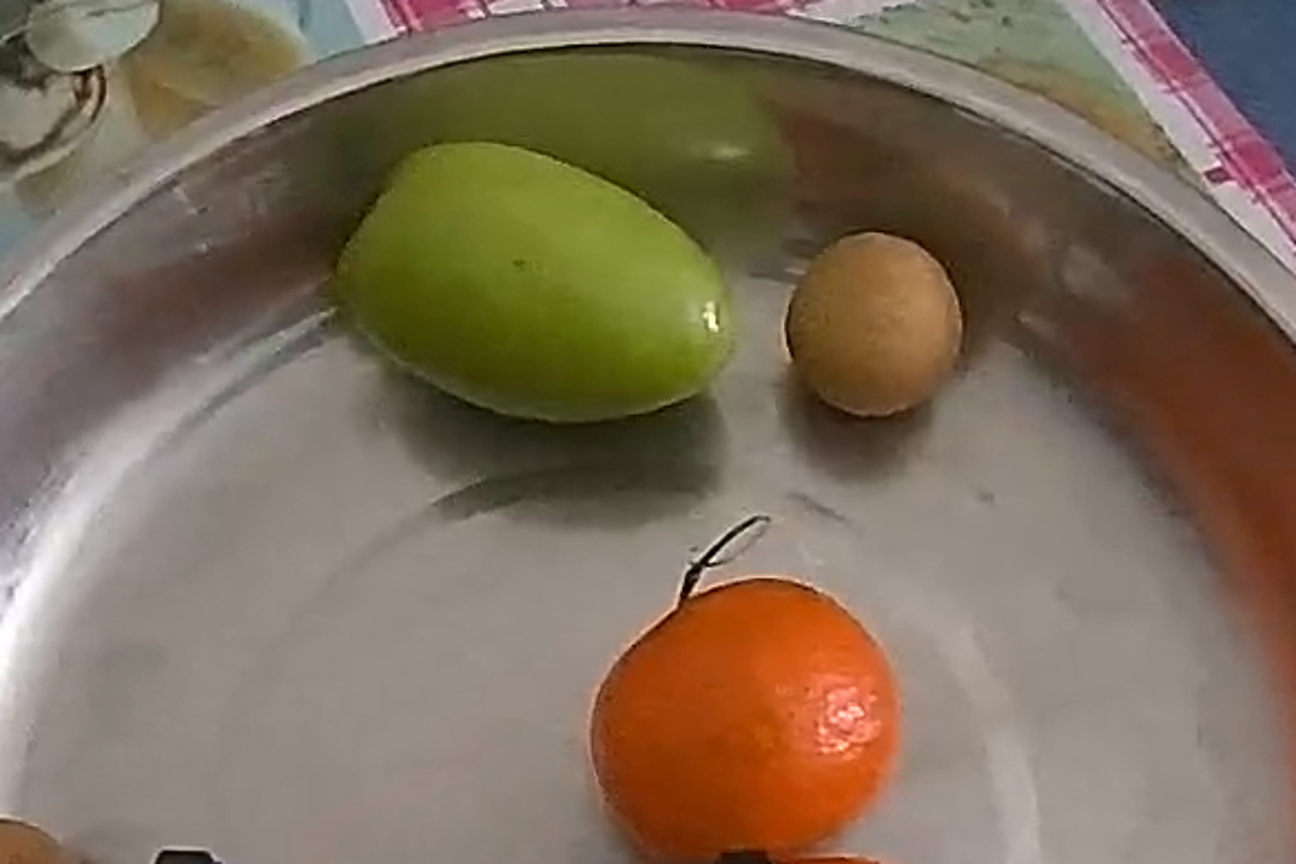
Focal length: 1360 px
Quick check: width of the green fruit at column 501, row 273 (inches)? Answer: 1.4
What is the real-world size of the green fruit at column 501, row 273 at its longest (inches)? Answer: 2.0
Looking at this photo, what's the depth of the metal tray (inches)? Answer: 7.8
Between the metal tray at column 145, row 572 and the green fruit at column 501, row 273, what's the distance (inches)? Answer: 2.7
